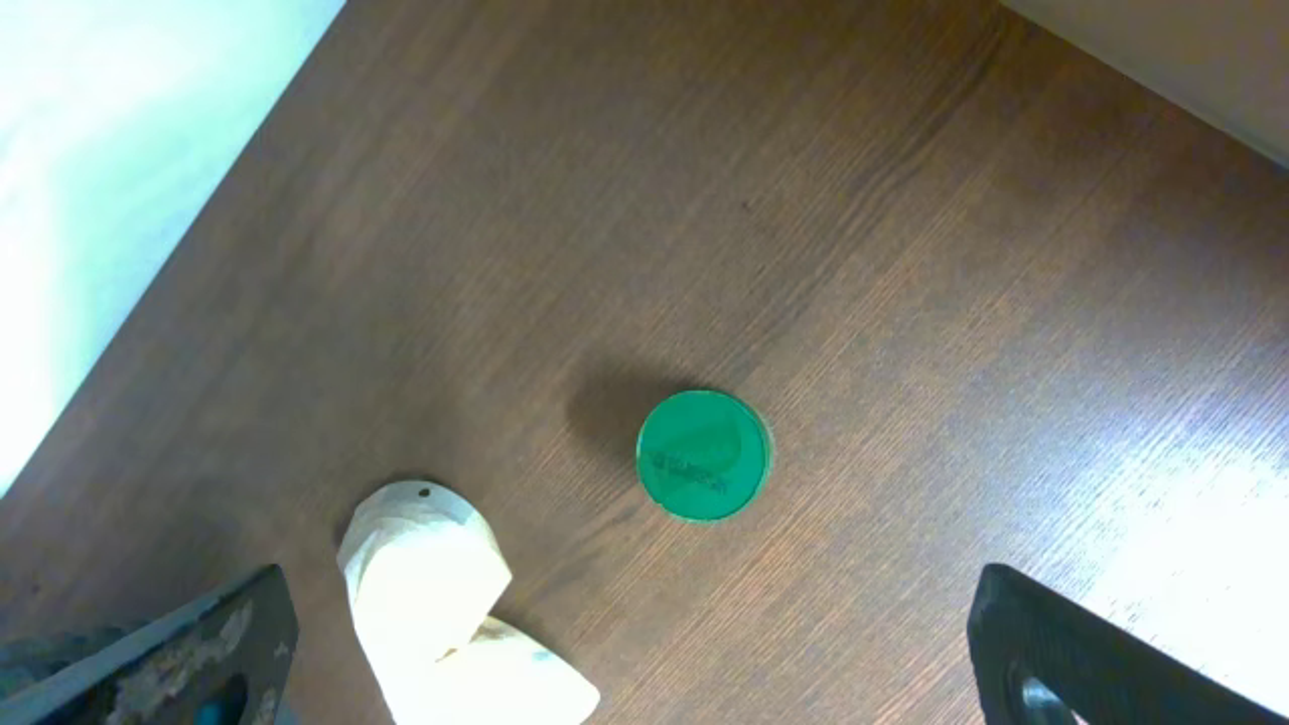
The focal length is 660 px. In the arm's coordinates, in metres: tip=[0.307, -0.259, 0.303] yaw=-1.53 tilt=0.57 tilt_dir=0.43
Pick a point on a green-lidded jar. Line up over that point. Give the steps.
Green-lidded jar: at (705, 444)
Where the gripper would land: (755, 475)
Offset right in the picture ~ -0.023 m
Offset up in the picture ~ 0.015 m
Picture right, in the arm's axes = (cos(yaw), sin(yaw)) = (cos(-1.53), sin(-1.53)) = (0.041, -0.999)
Picture up, in the arm's axes = (-sin(yaw), cos(yaw)) = (0.999, 0.041)
Move = offset right * picture right + offset up * picture up = -0.023 * (0.041, -0.999) + 0.015 * (0.999, 0.041) = (0.014, 0.024) m
Goal = tip + move = (0.307, -0.259) + (0.014, 0.024) = (0.321, -0.235) m
Distance to move = sqrt(0.014**2 + 0.024**2) = 0.028 m
Lined up already (within 0.02 m)? 0.028 >= 0.02, so no
